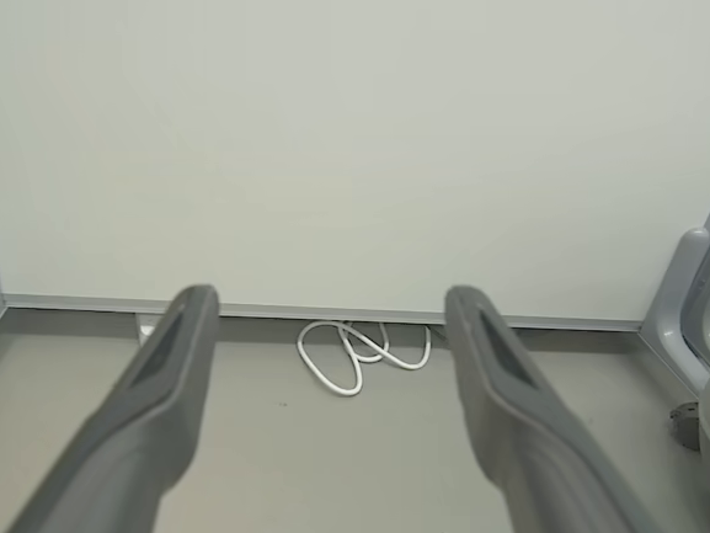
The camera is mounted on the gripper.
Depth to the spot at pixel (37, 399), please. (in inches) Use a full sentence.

From the viewpoint of this photo, the spot at pixel (37, 399) is 28.1 in away.

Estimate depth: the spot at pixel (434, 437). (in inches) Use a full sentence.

Relative to the camera, the spot at pixel (434, 437) sits at a depth of 29.4 in.

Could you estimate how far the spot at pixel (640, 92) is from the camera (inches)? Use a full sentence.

The camera's distance to the spot at pixel (640, 92) comes out to 27.7 in.

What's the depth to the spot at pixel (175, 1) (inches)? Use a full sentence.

The distance from the camera to the spot at pixel (175, 1) is 23.6 in.

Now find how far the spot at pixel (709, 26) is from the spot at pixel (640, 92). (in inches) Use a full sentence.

A straight line from the spot at pixel (640, 92) to the spot at pixel (709, 26) would be 3.9 in long.

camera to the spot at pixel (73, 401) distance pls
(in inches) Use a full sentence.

The spot at pixel (73, 401) lies at roughly 28.2 in from the camera.

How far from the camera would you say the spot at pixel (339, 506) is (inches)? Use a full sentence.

In this image, the depth of the spot at pixel (339, 506) is roughly 25.4 in.

